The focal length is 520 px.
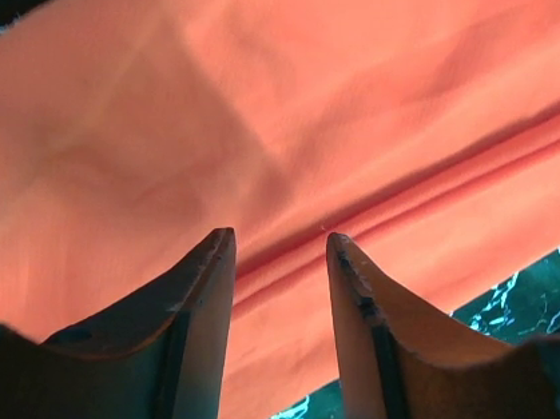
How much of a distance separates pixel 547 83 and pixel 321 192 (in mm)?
96

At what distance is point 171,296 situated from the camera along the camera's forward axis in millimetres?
94

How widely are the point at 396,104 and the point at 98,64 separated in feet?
0.304

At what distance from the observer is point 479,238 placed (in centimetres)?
23.9

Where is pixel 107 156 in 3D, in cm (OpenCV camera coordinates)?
(-4.7, -1.5, 14.3)

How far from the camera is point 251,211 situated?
0.175m

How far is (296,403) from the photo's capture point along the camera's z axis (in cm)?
30.1

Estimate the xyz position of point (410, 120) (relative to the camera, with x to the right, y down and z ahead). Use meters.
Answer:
(0.043, -0.029, 0.169)

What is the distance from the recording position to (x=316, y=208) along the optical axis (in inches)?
7.27

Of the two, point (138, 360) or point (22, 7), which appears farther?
point (22, 7)

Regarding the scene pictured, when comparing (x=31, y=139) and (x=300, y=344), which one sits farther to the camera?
(x=300, y=344)

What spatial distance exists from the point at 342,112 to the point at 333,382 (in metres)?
0.188

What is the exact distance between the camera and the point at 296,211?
0.180m

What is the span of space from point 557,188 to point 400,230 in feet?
0.269

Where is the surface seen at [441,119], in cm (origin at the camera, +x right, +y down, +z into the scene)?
(5.3, -3.0, 17.0)

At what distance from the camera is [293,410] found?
0.307 meters

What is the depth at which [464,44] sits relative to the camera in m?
0.162

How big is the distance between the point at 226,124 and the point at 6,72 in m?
0.058

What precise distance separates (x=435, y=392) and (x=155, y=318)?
0.049 metres

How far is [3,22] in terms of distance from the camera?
0.367 ft

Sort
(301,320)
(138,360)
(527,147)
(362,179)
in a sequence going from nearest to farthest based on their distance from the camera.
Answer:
(138,360) < (362,179) < (527,147) < (301,320)

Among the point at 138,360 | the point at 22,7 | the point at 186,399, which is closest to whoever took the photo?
the point at 138,360

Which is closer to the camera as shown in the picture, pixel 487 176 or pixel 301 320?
pixel 487 176
